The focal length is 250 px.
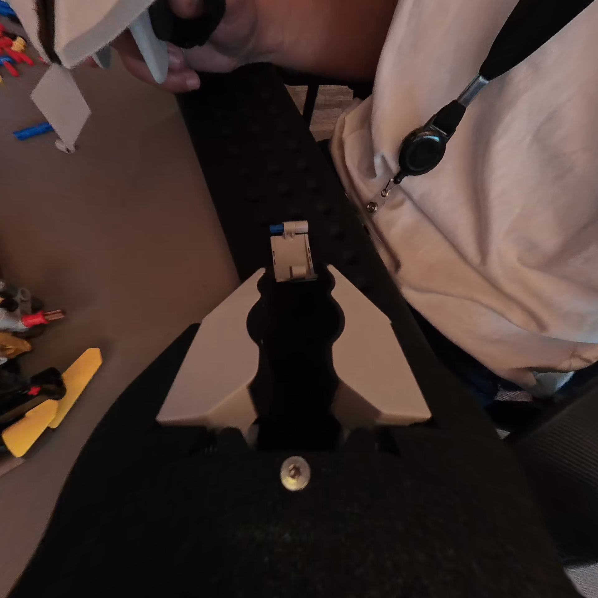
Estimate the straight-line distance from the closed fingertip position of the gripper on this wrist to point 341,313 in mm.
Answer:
58

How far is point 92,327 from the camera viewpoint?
14.6cm

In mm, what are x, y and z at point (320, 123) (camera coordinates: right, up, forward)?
(116, 966, 1381)

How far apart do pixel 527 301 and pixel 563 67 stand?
154 mm

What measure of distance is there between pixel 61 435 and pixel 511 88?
320 millimetres

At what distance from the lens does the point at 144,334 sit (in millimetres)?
149

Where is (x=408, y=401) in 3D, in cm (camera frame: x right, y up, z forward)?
(2.9, -2.8, 6.8)

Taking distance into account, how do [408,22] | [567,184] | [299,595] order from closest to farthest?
1. [299,595]
2. [567,184]
3. [408,22]

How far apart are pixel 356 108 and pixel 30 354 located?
346 millimetres

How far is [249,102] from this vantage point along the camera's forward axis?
0.712 ft

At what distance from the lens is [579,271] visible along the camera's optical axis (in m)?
0.18

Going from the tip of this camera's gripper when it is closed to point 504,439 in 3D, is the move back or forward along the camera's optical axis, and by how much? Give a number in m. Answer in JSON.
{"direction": "forward", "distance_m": 0.044}

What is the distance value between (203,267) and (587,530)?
0.32 metres

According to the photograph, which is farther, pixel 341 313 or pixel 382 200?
pixel 382 200

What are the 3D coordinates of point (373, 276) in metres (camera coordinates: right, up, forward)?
(0.051, 0.015, 0.170)

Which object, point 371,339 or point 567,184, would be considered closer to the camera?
point 371,339

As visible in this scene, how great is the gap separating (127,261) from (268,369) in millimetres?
117

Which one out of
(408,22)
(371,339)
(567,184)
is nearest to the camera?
(371,339)

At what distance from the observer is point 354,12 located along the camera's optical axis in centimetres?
24.8

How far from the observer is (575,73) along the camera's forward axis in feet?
0.45

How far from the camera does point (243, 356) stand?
81 millimetres

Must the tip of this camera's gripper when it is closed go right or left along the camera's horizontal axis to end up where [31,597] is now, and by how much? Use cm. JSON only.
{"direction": "left", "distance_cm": 4.2}

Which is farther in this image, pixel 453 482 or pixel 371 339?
pixel 371 339

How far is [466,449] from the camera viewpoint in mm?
57

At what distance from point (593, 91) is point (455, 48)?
85 millimetres

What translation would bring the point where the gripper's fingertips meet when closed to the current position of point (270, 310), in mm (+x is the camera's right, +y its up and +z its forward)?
(-17, -22, -4)

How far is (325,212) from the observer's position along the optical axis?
0.18 meters
